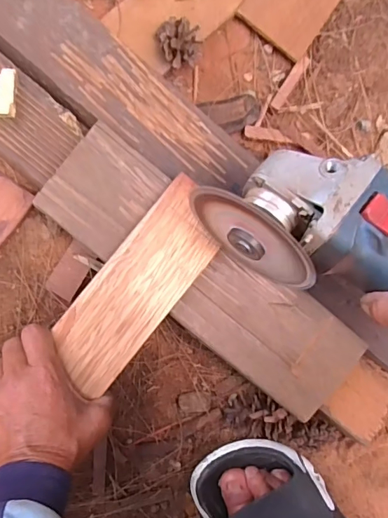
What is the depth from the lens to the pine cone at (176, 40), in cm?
42.2
